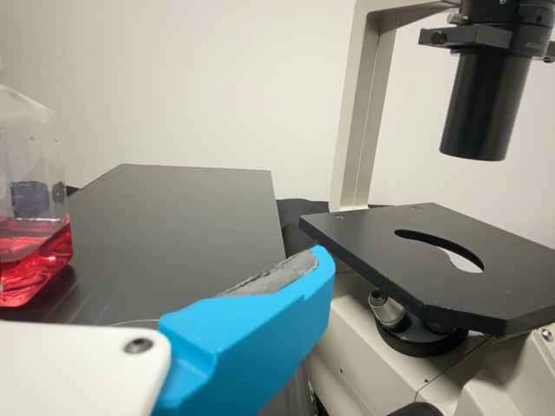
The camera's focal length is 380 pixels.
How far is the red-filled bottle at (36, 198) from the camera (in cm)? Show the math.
Real size: about 12.5 cm
Opposite edges: (36, 102), (36, 293)
Size in pixels = 293 - 102 = 191 px
Distance = focal length * real size / size in pixels = 380 * 12.5 / 191 = 24.9 cm
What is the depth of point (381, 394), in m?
0.320
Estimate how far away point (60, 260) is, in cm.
28.0
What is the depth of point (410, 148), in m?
1.008
